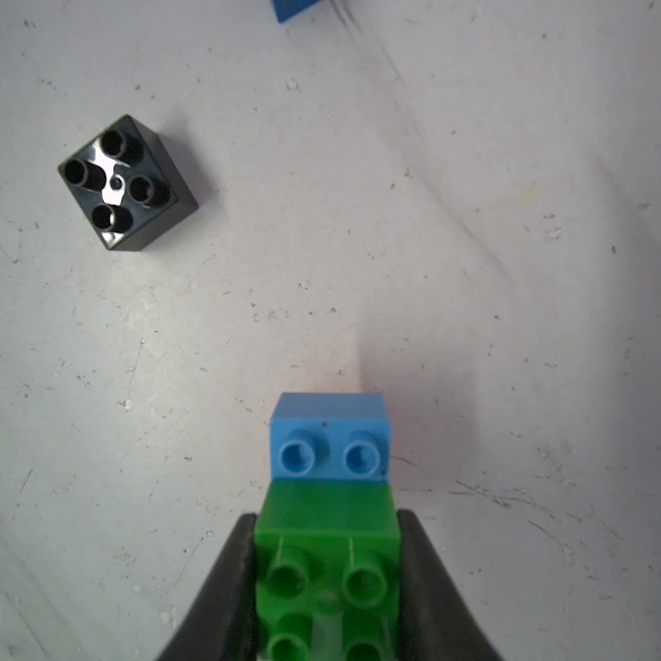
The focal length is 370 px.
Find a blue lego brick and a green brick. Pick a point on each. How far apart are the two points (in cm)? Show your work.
Blue lego brick: pixel (331, 432), depth ≈ 9.2 cm
Green brick: pixel (327, 526), depth ≈ 7.6 cm
Gap across the image ≈ 1.4 cm
Depth gap = 9.2 − 7.6 = 1.6 cm
Distance = √(gap across the image² + depth gap²) = √(1.4² + 1.6²) = 2.1 cm
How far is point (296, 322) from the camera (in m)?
0.151
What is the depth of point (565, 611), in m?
0.165
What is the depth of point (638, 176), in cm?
13.7
